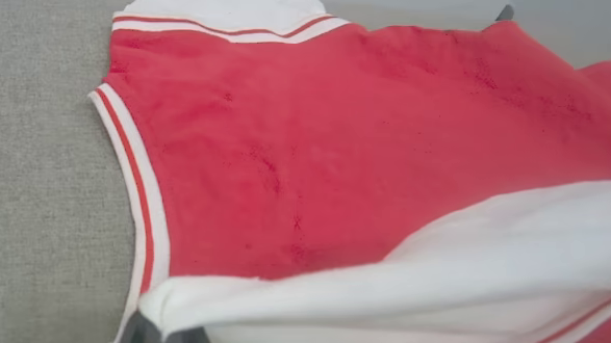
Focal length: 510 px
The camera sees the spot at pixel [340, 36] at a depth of 0.37 m.
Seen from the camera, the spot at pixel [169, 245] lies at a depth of 0.22 m.
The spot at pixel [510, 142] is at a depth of 0.35 m.
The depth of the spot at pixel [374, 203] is 0.28 m.
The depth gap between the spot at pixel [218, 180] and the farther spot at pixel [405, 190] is 0.04 m.
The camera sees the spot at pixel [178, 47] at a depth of 0.31 m.
